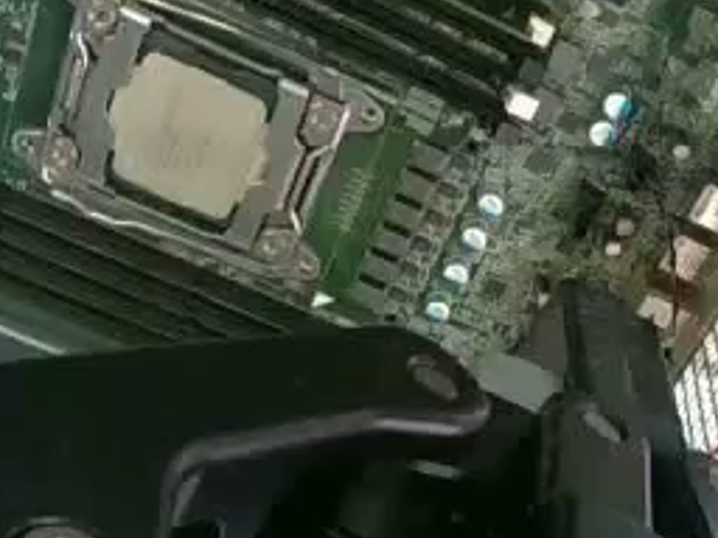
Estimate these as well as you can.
Operator: what depth is the surface at x=503, y=474 at
Robot: about 4.5 in
Operator: please estimate depth for the square silver chip near x=194, y=119
Robot: about 13.9 in
Operator: Work out how far the square silver chip near x=194, y=119 is from the surface at x=60, y=102.
Robot: about 1.6 in
Operator: Depth reading at the surface at x=405, y=270?
Robot: about 14.5 in
